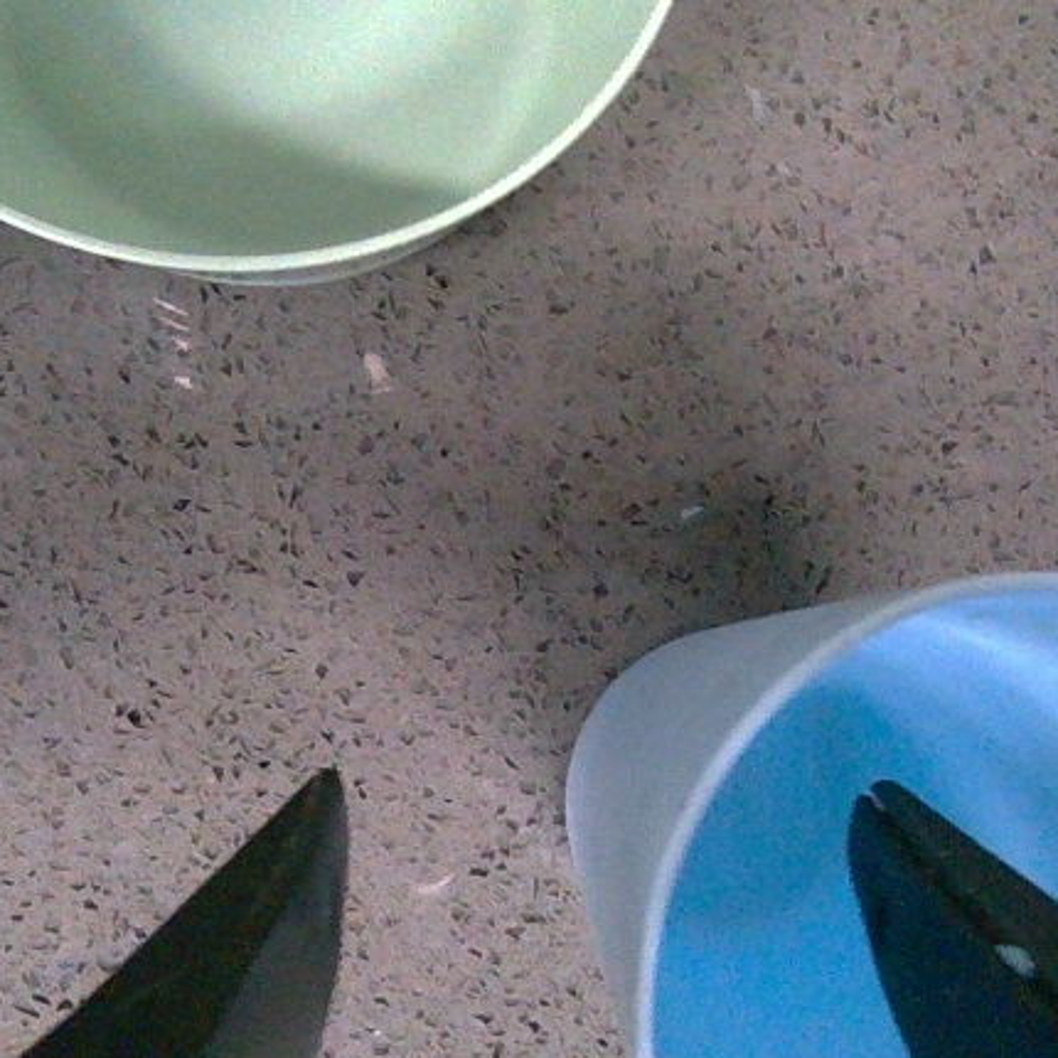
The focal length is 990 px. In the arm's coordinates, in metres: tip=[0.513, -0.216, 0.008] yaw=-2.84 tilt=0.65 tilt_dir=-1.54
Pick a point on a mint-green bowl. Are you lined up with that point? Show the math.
Mint-green bowl: at (212, 121)
Going straight down, the gripper lands at: (591, 811)
Offset right in the picture ≈ -0.047 m
Offset up in the picture ≈ 0.102 m
Picture right, in the arm's axes = (cos(yaw), sin(yaw)) = (cos(-2.84), sin(-2.84)) = (-0.955, -0.297)
Picture up, in the arm's axes = (-sin(yaw), cos(yaw)) = (0.297, -0.955)
Move = offset right × picture right + offset up × picture up = -0.047 × (-0.955, -0.297) + 0.102 × (0.297, -0.955) = (0.075, -0.083) m
Goal = tip + move = (0.513, -0.216) + (0.075, -0.083) = (0.588, -0.299) m
Length of the move = √(0.075² + (-0.083)²) = 0.112 m
Lined up (within 0.02 m)? 0.112 ≥ 0.02, so no
